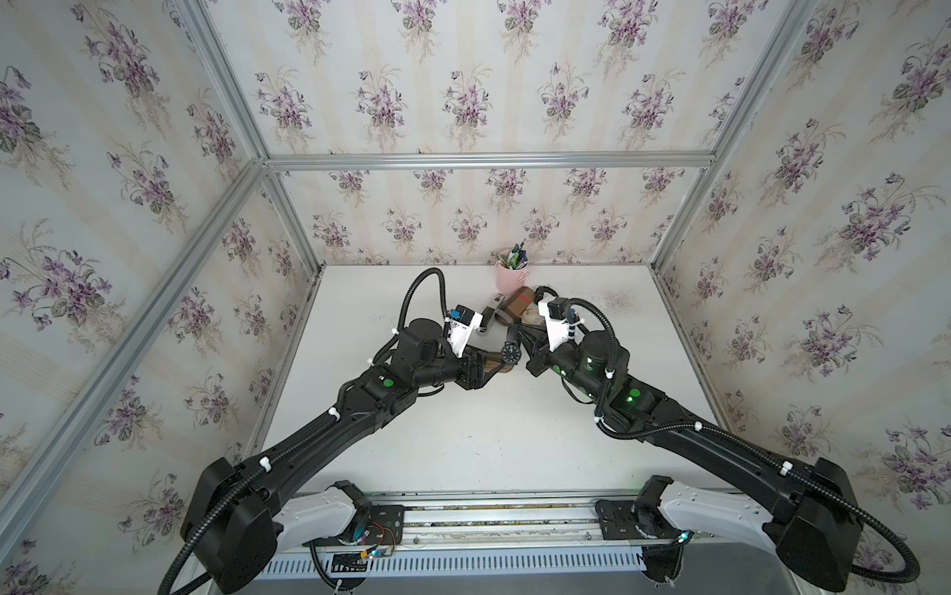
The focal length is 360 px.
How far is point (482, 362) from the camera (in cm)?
65.1
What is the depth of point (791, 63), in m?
0.76
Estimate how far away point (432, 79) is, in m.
0.85
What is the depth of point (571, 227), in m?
1.15
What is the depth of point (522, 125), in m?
0.93
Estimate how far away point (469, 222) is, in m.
1.14
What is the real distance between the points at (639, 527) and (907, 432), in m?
0.46
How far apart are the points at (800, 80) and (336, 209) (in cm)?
115.8
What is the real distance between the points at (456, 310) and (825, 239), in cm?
72.9
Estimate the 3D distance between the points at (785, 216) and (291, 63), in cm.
113.6
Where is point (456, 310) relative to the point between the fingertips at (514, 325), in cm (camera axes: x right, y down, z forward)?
-11.1, -3.1, -4.3
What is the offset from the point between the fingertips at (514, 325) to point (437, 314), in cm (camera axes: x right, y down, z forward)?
-14.5, -2.3, -6.0
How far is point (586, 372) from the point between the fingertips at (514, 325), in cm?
18.8
